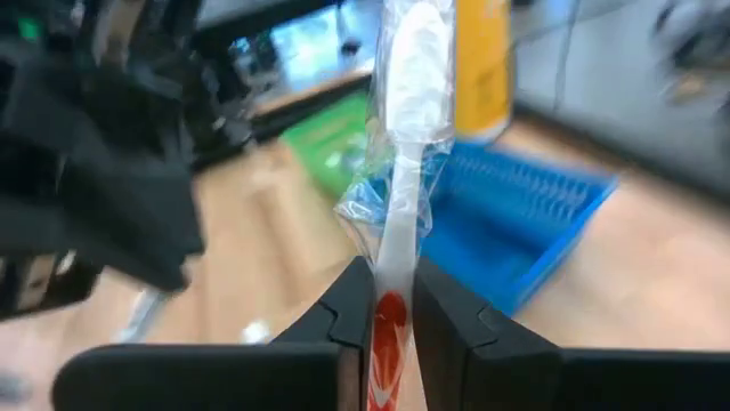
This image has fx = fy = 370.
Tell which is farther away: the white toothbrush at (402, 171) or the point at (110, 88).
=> It would be the point at (110, 88).
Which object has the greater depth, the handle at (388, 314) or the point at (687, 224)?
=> The point at (687, 224) is more distant.
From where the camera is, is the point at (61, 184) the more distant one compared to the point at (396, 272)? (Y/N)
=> Y
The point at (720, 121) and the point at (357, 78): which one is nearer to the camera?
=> The point at (357, 78) is closest.
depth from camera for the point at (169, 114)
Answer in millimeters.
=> Close to 160 millimeters.
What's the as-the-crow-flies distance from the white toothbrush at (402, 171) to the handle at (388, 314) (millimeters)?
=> Around 36 millimeters.
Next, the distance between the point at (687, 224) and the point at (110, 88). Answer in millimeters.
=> They're about 361 millimeters apart.
